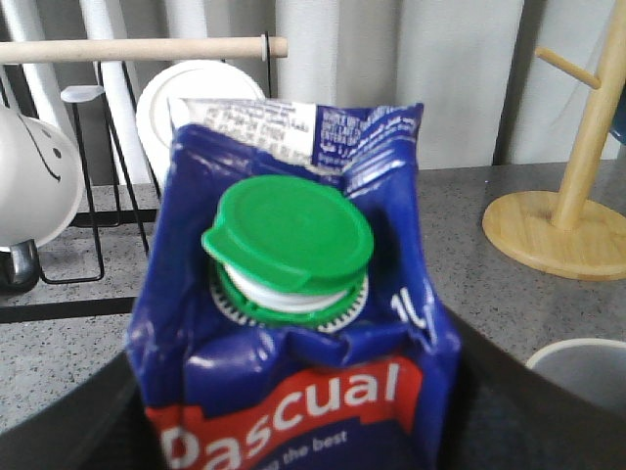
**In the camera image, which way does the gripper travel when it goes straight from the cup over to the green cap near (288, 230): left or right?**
left

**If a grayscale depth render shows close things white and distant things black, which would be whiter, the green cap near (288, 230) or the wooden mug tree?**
the green cap

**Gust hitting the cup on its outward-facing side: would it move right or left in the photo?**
left

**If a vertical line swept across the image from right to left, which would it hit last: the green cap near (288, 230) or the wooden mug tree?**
the green cap

